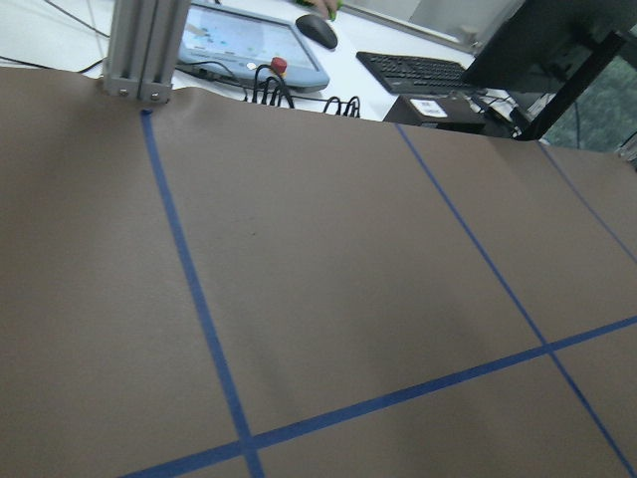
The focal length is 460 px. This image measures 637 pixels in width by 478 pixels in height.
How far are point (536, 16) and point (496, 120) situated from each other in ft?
0.988

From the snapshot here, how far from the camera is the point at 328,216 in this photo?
522mm

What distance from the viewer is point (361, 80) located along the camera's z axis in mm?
1032

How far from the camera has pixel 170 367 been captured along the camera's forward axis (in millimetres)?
337

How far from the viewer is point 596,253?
0.769 m

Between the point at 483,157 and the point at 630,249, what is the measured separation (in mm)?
327

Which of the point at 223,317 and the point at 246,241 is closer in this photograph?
the point at 223,317

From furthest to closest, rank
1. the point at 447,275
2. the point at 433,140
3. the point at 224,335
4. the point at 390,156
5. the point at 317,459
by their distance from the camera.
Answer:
the point at 433,140
the point at 390,156
the point at 447,275
the point at 224,335
the point at 317,459

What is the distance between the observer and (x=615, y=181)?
41.00 inches

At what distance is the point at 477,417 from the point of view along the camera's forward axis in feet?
1.432

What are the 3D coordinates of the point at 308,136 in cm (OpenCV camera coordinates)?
(-1.4, -13.6, 60.2)

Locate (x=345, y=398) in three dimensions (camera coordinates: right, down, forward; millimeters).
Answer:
(23, 132, 386)

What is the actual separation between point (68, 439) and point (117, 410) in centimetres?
3.2

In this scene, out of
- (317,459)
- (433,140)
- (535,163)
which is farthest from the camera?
(535,163)

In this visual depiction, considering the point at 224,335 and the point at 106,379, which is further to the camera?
the point at 224,335

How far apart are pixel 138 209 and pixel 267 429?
219 millimetres

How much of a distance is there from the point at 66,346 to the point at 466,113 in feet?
2.996

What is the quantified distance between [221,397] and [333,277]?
0.567 feet

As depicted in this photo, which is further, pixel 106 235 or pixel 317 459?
pixel 106 235

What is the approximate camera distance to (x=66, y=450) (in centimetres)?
27.8

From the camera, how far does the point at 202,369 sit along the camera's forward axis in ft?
1.138

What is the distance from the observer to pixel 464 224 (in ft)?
2.098

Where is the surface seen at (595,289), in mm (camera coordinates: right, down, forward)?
(415, 72, 691)
